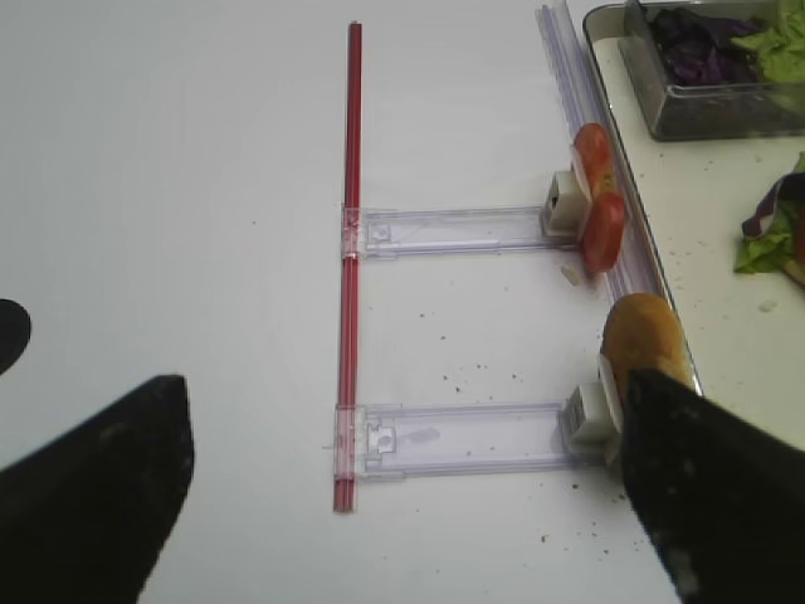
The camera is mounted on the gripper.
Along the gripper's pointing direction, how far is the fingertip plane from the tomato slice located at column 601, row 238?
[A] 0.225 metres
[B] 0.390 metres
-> [A]
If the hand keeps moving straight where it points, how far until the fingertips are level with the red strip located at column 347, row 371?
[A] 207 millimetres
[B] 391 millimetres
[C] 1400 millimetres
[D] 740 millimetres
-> [A]
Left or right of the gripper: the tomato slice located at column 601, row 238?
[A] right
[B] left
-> [A]
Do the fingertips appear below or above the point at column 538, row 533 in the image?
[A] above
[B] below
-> [A]
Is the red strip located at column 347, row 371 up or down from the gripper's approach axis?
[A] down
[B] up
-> [A]
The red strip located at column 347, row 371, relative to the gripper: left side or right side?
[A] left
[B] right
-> [A]
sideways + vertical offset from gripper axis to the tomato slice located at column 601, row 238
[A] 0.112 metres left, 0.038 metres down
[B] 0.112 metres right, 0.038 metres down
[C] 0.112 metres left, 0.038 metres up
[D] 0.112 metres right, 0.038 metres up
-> [B]
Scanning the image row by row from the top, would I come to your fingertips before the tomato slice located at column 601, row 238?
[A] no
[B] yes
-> [A]
